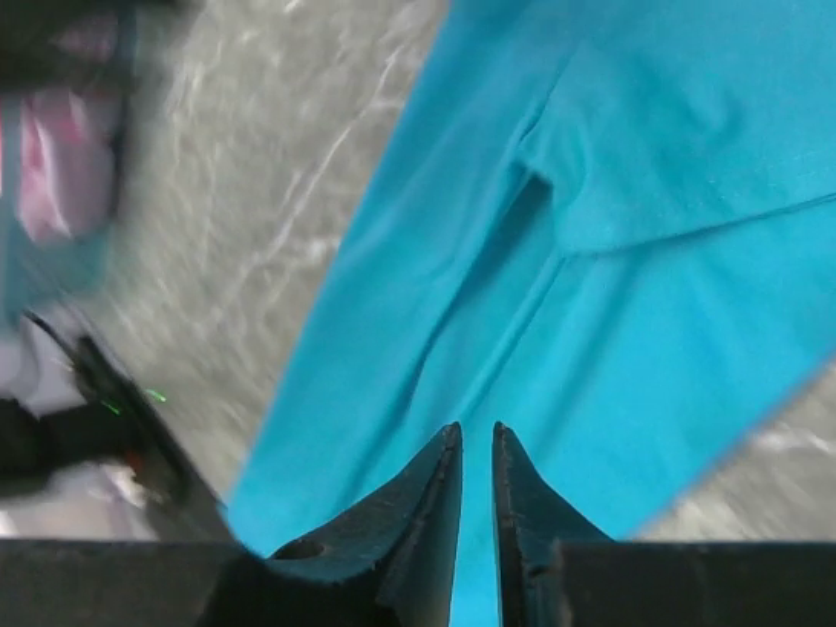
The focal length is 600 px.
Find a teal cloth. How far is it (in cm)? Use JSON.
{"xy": [640, 207], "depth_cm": 22.3}
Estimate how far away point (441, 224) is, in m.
0.289
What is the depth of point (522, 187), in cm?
25.3
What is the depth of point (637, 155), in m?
0.223
